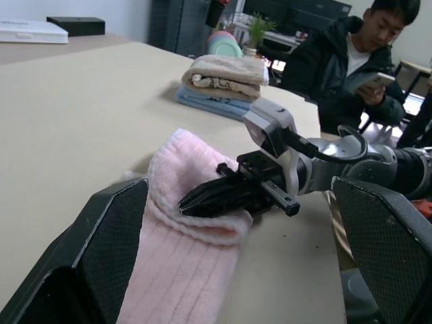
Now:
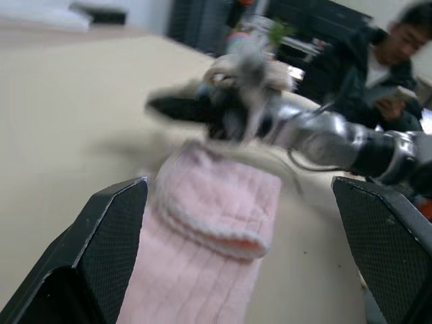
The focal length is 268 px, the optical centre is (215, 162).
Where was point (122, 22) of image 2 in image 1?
[102, 31]
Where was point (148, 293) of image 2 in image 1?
[133, 282]
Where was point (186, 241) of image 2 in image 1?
[170, 232]
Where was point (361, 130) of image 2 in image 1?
moved
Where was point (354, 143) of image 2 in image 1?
moved
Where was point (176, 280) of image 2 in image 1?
[160, 268]
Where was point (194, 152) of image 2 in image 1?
moved
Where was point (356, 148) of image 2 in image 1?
moved
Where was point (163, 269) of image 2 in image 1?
[147, 259]
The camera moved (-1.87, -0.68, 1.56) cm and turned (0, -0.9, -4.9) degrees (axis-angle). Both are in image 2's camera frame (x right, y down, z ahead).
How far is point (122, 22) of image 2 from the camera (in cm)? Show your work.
In image 1: (102, 31)
Lens distortion: small
Corrected for the turn = (102, 31) rotated by (0, 0.9, 4.9) degrees = (118, 23)
Parallax in x = 118 - 122 = -4 px, too small to triangulate
Depth by eye ≈ 79.2 cm
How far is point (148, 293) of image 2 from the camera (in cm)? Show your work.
In image 1: (133, 282)
Lens distortion: small
Corrected for the turn = (133, 282) rotated by (0, 0.9, 4.9) degrees = (128, 274)
Parallax in x = 128 - 148 = -20 px
Pixels from centre = 128 - 215 = -87 px
Depth = (focal length * move right - pixels from centre * move ahead) / parallax = (268 * (-1.87) - (-87) * 1.56) / (-20) = (-501.16 - (-135.72)) / (-20) = -365.44 / (-20) = 18.3 cm
